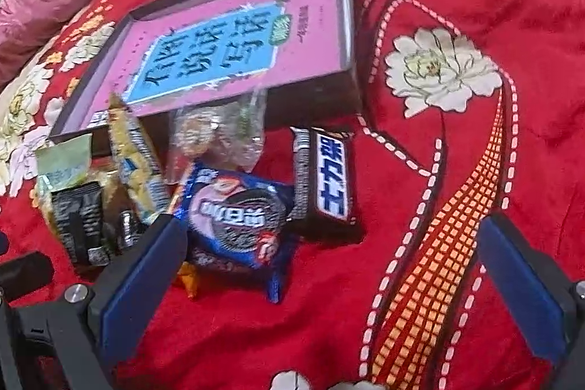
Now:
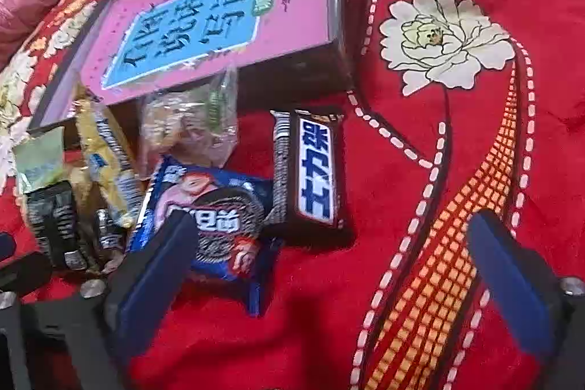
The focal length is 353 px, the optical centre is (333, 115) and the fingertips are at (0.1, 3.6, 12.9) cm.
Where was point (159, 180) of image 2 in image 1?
[192, 182]
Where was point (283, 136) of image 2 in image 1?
[303, 147]
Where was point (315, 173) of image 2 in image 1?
[331, 178]
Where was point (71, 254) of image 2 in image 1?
[95, 250]
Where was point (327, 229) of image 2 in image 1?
[341, 225]
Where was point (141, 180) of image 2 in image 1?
[169, 184]
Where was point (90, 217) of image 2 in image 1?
[113, 217]
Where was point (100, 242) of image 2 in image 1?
[124, 240]
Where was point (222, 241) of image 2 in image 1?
[249, 234]
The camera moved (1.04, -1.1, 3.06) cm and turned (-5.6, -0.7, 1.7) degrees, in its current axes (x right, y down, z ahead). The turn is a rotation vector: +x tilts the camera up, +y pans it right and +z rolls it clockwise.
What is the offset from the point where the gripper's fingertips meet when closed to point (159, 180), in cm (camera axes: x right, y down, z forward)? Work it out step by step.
Same point in image 1: (192, 182)
Lens distortion: too large to triangulate
Depth by eye ~ 15.8 cm
Right of the camera ~ -8.7 cm
Down from the camera ~ 3.3 cm
Offset = (right, down, depth) - fingertips = (-8.7, 3.3, 15.8) - (0.1, 3.6, 12.9) = (-8.8, -0.3, 2.9) cm
Would closing now pinch that exact spot? no
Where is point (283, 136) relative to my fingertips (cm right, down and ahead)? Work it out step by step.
Same point in image 1: (303, 147)
Lens distortion: small
With the camera's turn undone = (303, 147) rotated by (5.6, 0.7, -1.7) degrees = (308, 113)
Shift in x = 308 - 283 = 25 px
Pixels from centre = 308 - 333 = -25 px
Depth = (focal length * move right - pixels from centre * move ahead) / shift = (353 * 1.04 - (-25) * 3.06) / 25 = (367.12 - (-76.5)) / 25 = 443.62 / 25 = 17.7 cm
Right of the camera = (x - centre x) * depth / focal length = (283 - 333) * 17.7 / 353 = -2.5 cm
Down from the camera = (y - centre y) * depth / focal length = (136 - 115) * 17.7 / 353 = 1.1 cm
Offset = (right, down, depth) - fingertips = (-2.5, 1.1, 17.7) - (0.1, 3.6, 12.9) = (-2.6, -2.5, 4.8) cm
Would closing now pinch that exact spot? no
